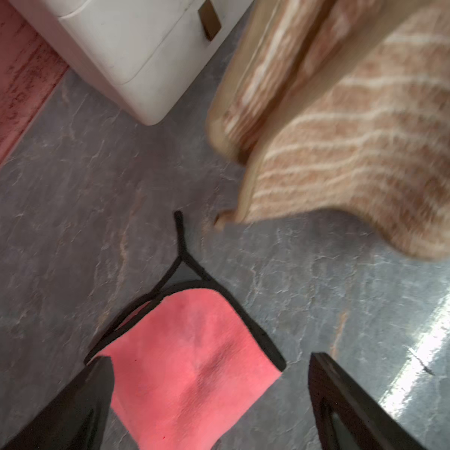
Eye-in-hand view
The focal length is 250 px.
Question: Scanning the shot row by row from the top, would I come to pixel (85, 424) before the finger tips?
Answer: No

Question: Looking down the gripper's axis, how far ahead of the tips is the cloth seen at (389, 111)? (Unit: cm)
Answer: Approximately 9.4 centimetres

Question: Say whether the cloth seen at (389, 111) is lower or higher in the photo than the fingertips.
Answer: Higher

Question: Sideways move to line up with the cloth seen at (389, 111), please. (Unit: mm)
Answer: Right 103 millimetres

